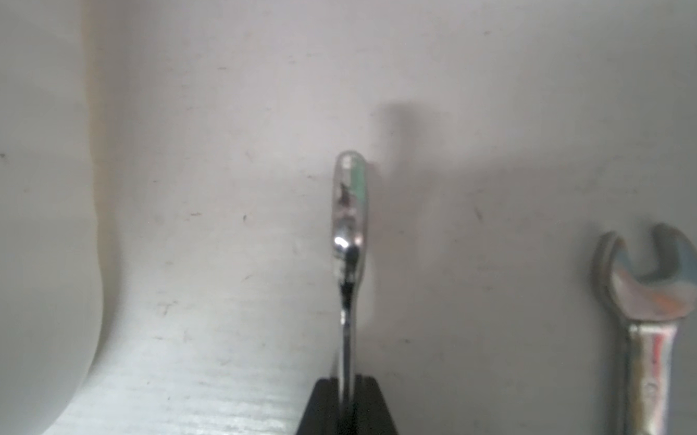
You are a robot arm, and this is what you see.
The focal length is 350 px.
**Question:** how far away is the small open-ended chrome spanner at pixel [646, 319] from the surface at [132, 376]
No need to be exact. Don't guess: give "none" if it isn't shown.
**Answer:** approx. 136 mm

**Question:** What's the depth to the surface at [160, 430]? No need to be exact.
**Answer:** approx. 101 mm

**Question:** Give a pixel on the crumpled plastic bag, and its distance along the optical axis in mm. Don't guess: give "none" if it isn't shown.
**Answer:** none

